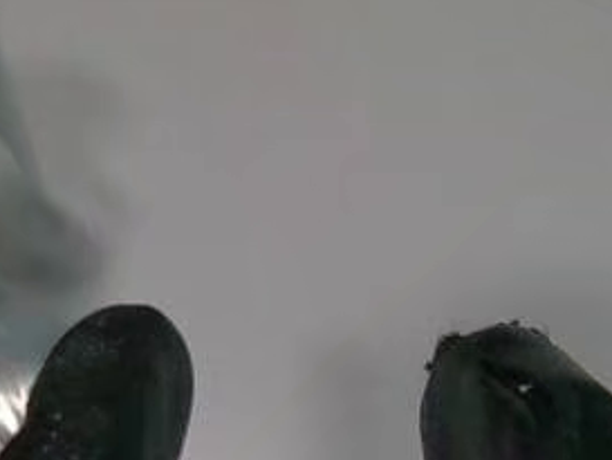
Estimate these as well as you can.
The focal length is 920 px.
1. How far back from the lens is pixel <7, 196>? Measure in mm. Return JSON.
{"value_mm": 260}
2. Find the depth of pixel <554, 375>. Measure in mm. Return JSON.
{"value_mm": 81}
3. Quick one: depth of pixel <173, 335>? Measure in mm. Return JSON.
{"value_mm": 94}
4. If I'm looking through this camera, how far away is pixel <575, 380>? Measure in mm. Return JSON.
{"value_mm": 81}
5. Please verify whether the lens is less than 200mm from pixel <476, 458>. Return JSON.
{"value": true}
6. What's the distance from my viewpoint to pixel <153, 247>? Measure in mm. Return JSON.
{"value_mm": 285}
